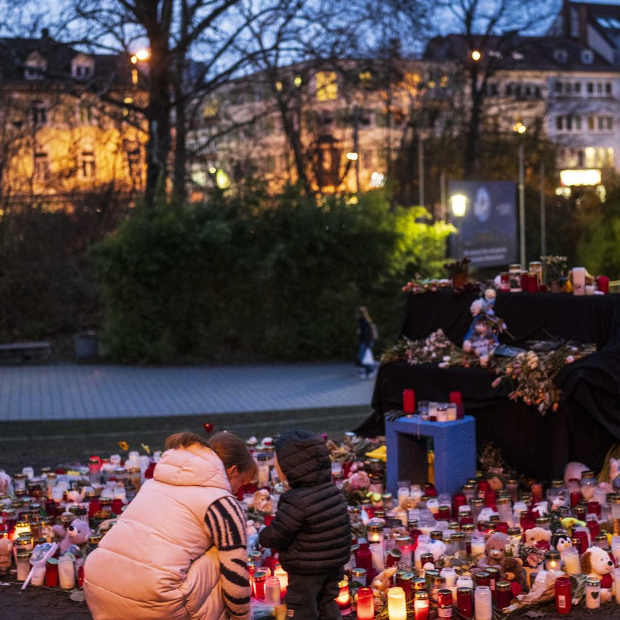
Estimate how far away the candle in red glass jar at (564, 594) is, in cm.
681.2
